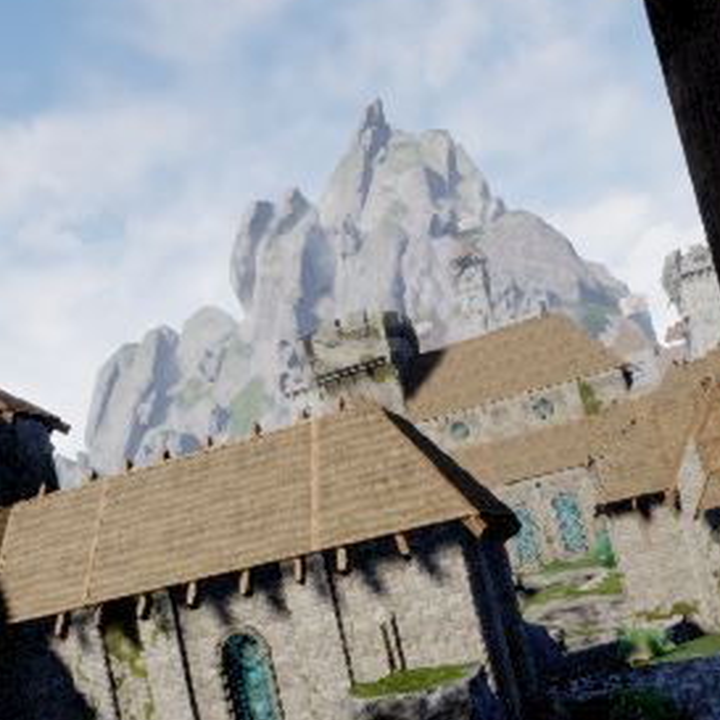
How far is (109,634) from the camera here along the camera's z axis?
1933 cm

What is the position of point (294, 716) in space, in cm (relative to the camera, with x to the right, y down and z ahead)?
(-147, 803, 1770)

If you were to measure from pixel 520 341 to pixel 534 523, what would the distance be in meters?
14.2

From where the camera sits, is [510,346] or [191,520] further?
[510,346]

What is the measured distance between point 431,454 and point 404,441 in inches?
64.4

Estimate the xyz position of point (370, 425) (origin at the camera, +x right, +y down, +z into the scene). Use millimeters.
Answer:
(230, 1707, 19662)

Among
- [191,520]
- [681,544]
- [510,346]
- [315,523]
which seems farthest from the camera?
[510,346]

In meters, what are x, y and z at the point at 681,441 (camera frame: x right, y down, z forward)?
(13.72, 3.84, 36.41)

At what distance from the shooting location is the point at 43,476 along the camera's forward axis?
2441cm

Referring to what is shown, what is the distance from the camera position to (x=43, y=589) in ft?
65.4

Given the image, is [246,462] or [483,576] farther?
[246,462]

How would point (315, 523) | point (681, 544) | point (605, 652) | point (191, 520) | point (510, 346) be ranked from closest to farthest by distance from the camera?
point (315, 523)
point (191, 520)
point (605, 652)
point (681, 544)
point (510, 346)

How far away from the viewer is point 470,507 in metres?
17.0

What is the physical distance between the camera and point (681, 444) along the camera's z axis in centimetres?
3620

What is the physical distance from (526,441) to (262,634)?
40.9 meters

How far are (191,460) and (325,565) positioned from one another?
5.06 meters

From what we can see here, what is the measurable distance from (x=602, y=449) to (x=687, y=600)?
16962mm

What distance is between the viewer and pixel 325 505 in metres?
18.5

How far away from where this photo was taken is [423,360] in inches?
2549

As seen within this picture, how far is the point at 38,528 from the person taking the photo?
21469mm

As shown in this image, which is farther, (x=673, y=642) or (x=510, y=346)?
(x=510, y=346)

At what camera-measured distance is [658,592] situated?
35320mm

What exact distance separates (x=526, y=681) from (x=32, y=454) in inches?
601
